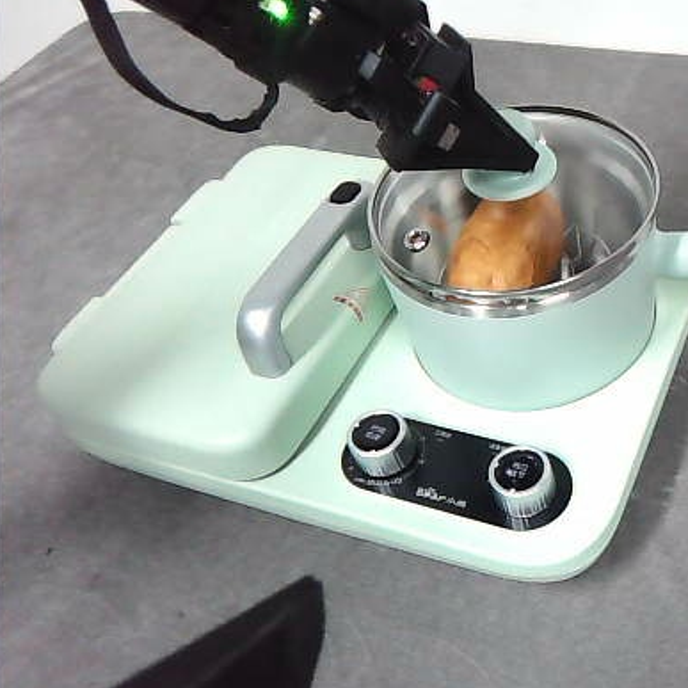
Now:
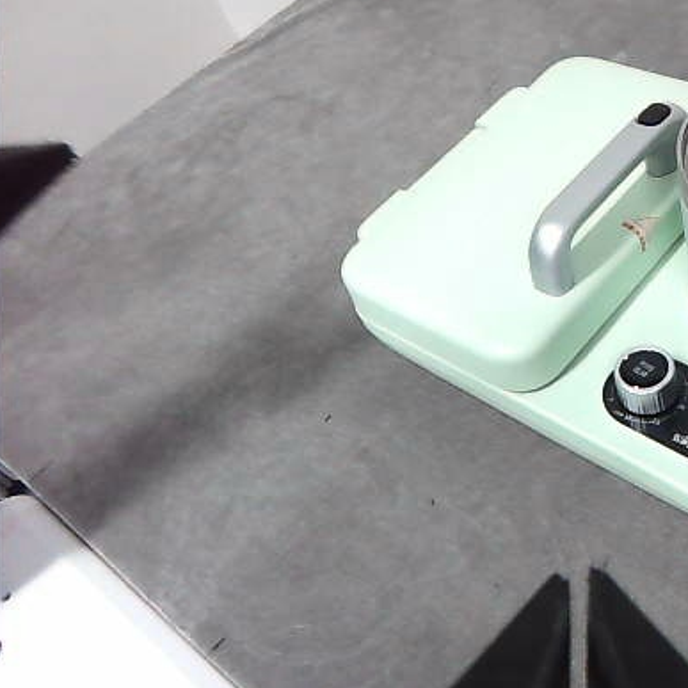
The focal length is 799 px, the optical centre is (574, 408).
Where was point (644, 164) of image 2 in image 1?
[345, 239]
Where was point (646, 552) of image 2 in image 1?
[414, 609]
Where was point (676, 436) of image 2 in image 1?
[419, 490]
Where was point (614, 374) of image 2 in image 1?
[348, 443]
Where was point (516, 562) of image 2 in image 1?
hidden
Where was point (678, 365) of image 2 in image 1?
[409, 422]
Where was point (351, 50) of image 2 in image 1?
[29, 162]
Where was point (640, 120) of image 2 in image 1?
[332, 198]
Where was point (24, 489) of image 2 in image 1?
out of view
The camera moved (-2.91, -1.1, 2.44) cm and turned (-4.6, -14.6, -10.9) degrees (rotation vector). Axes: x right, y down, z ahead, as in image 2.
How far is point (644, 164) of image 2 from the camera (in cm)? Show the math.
In image 1: (345, 239)
Lens distortion: small
Without the rotation = (345, 239) rotated by (4.6, 14.6, 10.9) degrees = (592, 157)
Parallax in x = 592 − 644 = -52 px
Pixels from centre = 592 − 574 = 18 px
Depth = (focal length × move right − pixels from centre × move ahead) / parallax = (799 × (-2.91) − 18 × 2.44) / (-52) = (-2325.09 − 43.92) / (-52) = -2369.01 / (-52) = 45.6 cm
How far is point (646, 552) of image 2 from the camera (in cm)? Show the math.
In image 1: (414, 609)
Lens distortion: small
Without the rotation = (414, 609) rotated by (4.6, 14.6, 10.9) degrees = (592, 525)
Parallax in x = 592 − 646 = -54 px
Pixels from centre = 592 − 574 = 18 px
Depth = (focal length × move right − pixels from centre × move ahead) / parallax = (799 × (-2.91) − 18 × 2.44) / (-54) = (-2325.09 − 43.92) / (-54) = -2369.01 / (-54) = 43.9 cm
